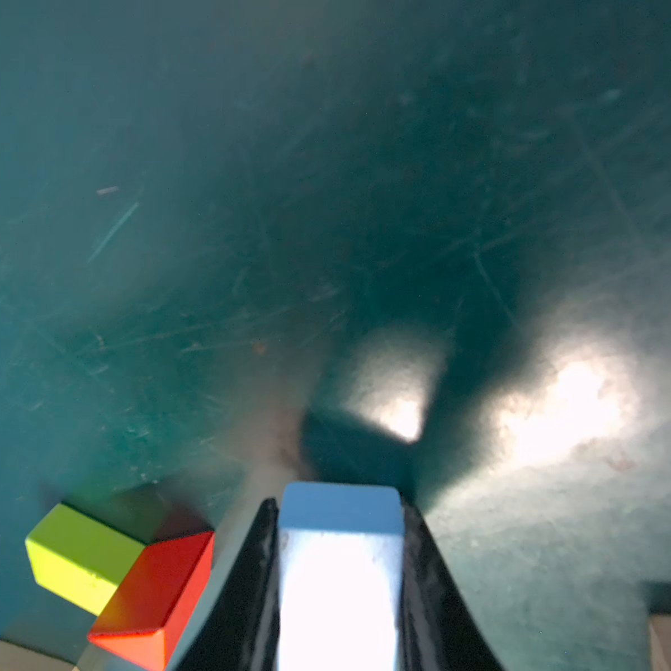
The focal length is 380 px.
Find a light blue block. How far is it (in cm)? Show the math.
Pixel: (340, 523)
Endpoints: (279, 576), (400, 577)
Apparent size = √((400 - 279)² + (577 - 576)²) = 121 px
True size ≈ 2.6 cm
Depth = focal length · true size / apparent size = 380 · 2.6 / 121 = 8.2 cm
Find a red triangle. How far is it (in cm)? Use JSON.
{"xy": [138, 627], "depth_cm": 10.6}
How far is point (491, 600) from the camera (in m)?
0.100
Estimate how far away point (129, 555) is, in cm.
13.4
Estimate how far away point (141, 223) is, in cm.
8.5
